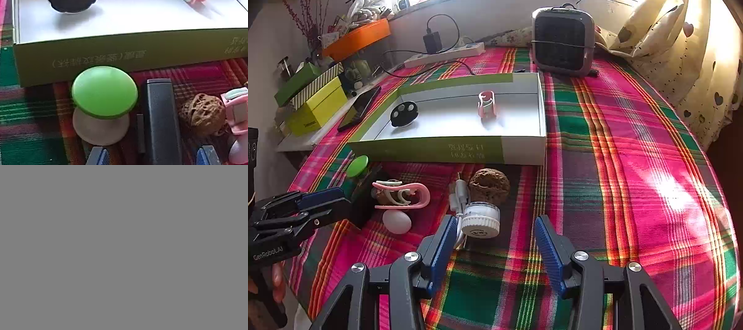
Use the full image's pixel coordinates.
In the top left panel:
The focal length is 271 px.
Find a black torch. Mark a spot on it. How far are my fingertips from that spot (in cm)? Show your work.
Where the fingertips would meet: pixel (151, 155), depth ≈ 13.1 cm
Black torch: pixel (161, 137), depth ≈ 13.0 cm
Ahead = object depth - fingertip depth = 13.0 - 13.1 = -0.1 cm
Right of the fingertips ≈ 0.5 cm
Down from the fingertips ≈ -0.9 cm
Distance = √(ahead² + right² + down²) = √((-0.1)² + 0.5² + (-0.9)²) = 1.0 cm
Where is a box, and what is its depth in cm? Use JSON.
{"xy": [152, 49], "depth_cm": 17.3}
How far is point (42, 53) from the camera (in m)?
0.140
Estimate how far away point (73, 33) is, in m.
0.197
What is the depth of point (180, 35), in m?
0.171
